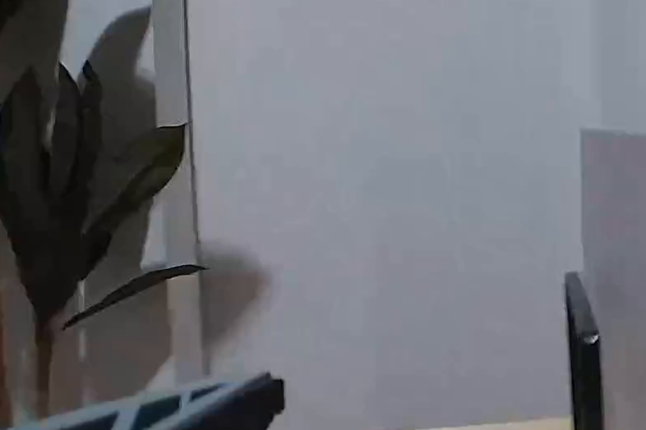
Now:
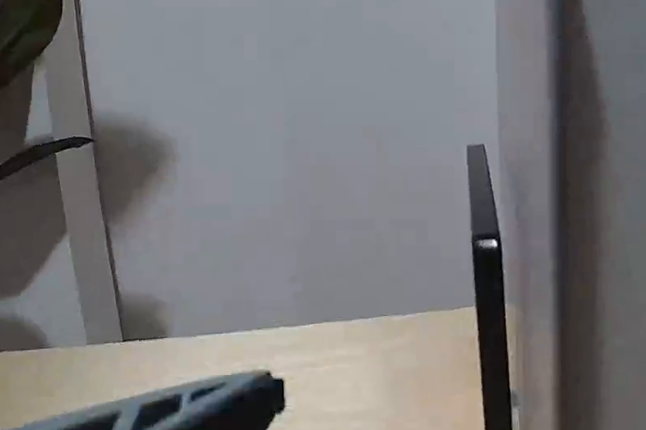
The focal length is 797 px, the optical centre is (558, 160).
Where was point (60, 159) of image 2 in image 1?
[171, 285]
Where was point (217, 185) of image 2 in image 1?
[311, 312]
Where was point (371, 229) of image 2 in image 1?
[453, 357]
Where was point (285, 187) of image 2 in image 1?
[373, 316]
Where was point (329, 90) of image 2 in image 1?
[417, 225]
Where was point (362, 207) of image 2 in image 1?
[445, 336]
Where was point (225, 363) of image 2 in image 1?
out of view
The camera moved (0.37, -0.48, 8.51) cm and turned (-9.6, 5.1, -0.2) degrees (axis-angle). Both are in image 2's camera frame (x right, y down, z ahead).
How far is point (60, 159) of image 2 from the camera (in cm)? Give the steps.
Same point in image 1: (171, 285)
Lens distortion: too large to triangulate
Depth by eye ≈ 117.9 cm
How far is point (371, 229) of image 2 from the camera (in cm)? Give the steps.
Same point in image 1: (453, 357)
Lens distortion: small
Corrected for the turn = (453, 357) rotated by (9.6, -5.1, 0.2) degrees = (383, 221)
Disparity in x = 383 − 371 = 12 px
Pixels from centre = 383 − 558 = -175 px
Depth = (focal length × move right − pixels from centre × move ahead) / disparity = (797 × 0.37 − (-175) × 8.51) / 12 = (294.89 − (-1489.25)) / 12 = 1784.14 / 12 = 148.7 cm
